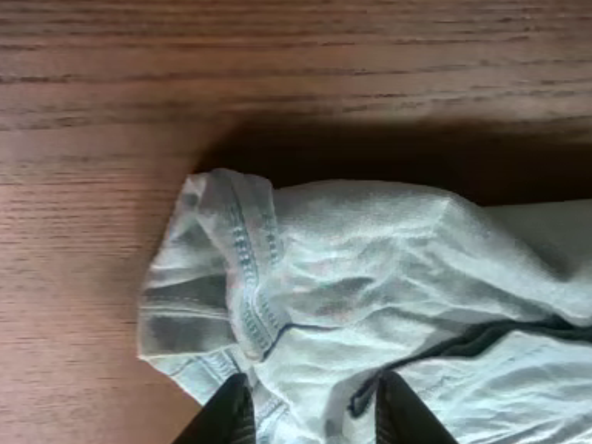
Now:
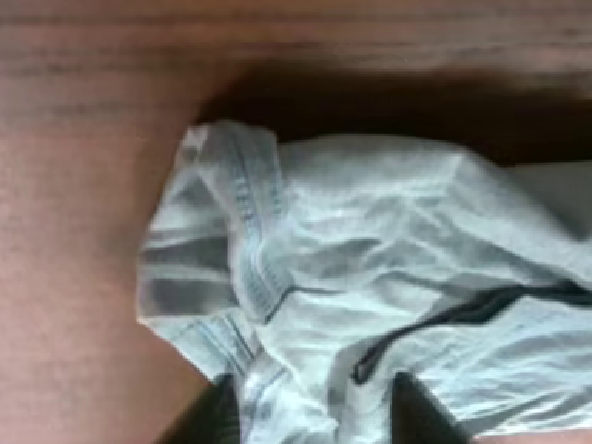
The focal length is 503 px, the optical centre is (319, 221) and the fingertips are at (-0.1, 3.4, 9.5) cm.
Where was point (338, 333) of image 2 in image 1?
[334, 367]
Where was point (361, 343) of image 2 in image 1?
[357, 376]
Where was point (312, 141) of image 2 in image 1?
[305, 187]
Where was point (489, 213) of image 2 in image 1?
[477, 253]
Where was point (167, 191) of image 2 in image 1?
[168, 235]
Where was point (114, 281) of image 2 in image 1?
[115, 317]
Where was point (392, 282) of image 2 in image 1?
[386, 318]
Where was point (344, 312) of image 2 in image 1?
[339, 347]
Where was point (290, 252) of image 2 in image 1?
[286, 291]
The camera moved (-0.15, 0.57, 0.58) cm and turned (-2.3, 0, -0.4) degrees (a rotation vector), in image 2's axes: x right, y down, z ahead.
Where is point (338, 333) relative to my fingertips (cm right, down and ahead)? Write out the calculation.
Match in image 1: (334, 367)
Lens distortion: small, but the shift is too small to rely on once the turn is undone
Estimated depth ~ 15.9 cm
Right of the camera = (x - centre x) * depth / focal length = (338 - 319) * 15.9 / 503 = 0.6 cm
Down from the camera = (y - centre y) * depth / focal length = (333 - 221) * 15.9 / 503 = 3.5 cm
From the fingertips = (right, down, depth) - fingertips = (0.6, 3.5, 15.9) - (-0.1, 3.4, 9.5) = (0.7, 0.1, 6.4) cm
If I closed now, would that point be between the fingertips? no
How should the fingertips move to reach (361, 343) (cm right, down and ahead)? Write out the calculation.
Match in image 1: (357, 376)
Lens distortion: small, but the shift is too small to rely on once the turn is undone
Estimated depth ~ 16.8 cm
Right of the camera = (x - centre x) * depth / focal length = (361 - 319) * 16.8 / 503 = 1.4 cm
Down from the camera = (y - centre y) * depth / focal length = (343 - 221) * 16.8 / 503 = 4.1 cm
From the fingertips = (right, down, depth) - fingertips = (1.4, 4.1, 16.8) - (-0.1, 3.4, 9.5) = (1.5, 0.7, 7.3) cm
If I closed now, would that point be between the fingertips? no
